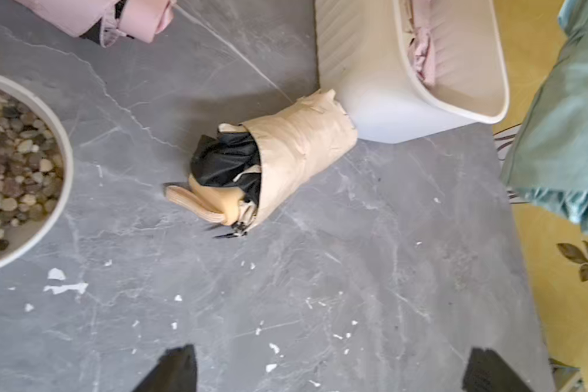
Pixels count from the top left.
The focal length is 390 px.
Q1. Sideways direction to move the gripper toward the white storage box seen at (395, 108)?
A: right
B: left
A1. A

Q2. Is 40 cm of forward travel too little to carry the fingertips to the point where they line up with the white storage box seen at (395, 108)?
A: No
B: Yes
A2. A

